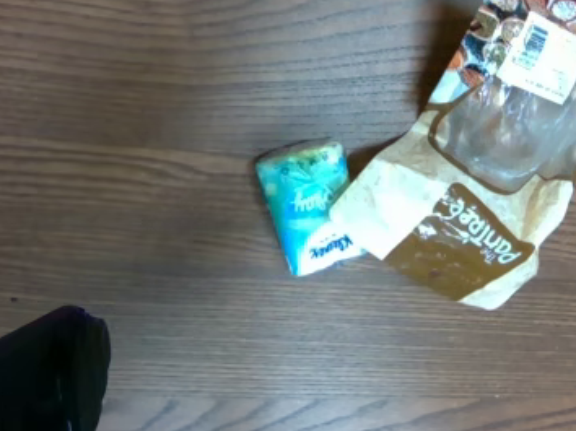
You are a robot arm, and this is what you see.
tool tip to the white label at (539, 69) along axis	21.6 cm
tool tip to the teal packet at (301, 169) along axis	20.3 cm
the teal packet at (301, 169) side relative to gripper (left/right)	left
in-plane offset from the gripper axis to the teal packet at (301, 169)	left: 3.0 cm, down: 7.3 cm
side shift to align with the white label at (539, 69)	right: 10.4 cm
